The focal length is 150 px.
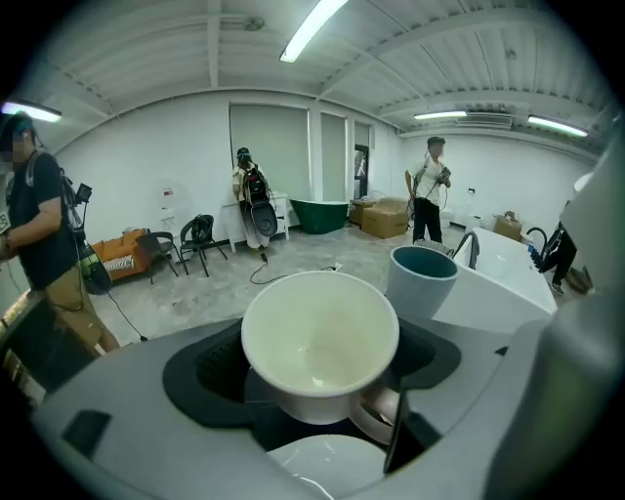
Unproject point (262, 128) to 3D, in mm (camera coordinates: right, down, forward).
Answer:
(-900, -2055, 2066)

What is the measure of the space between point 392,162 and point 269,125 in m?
3.438

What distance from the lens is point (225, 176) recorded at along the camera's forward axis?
80.11 inches

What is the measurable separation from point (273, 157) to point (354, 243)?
2.074 m

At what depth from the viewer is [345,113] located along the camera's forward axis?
8.402 feet

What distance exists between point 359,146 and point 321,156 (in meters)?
1.302

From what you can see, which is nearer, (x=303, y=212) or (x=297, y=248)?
(x=297, y=248)

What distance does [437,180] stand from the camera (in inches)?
52.74

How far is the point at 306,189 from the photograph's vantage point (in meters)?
2.926

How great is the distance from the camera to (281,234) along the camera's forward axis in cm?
273.2

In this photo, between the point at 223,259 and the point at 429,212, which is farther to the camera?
the point at 223,259

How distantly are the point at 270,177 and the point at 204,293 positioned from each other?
2134 millimetres

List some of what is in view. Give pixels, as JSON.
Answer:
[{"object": "white cup", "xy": [319, 336]}]

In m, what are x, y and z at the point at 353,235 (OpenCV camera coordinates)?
(0.698, -0.201, 2.604)

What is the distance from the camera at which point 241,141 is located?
1992 mm

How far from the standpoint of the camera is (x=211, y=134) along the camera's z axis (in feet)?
5.466

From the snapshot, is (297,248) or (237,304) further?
(297,248)

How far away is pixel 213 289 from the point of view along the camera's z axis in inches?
53.50
